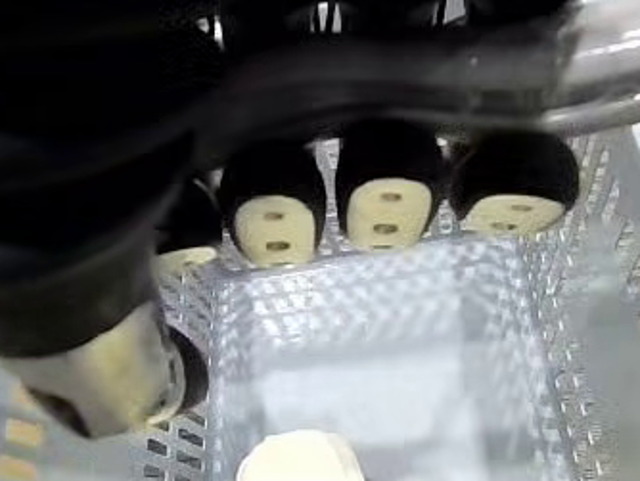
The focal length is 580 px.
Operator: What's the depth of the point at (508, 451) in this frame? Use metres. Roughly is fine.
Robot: approx. 0.33 metres
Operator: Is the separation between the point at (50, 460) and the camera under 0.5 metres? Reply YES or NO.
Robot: YES
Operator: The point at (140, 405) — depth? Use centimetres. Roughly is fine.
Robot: approx. 9 centimetres
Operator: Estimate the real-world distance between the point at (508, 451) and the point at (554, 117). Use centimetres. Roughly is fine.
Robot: approx. 30 centimetres
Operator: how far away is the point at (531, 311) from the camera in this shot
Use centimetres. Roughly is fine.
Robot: approx. 37 centimetres
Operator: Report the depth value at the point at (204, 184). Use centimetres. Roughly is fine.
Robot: approx. 9 centimetres
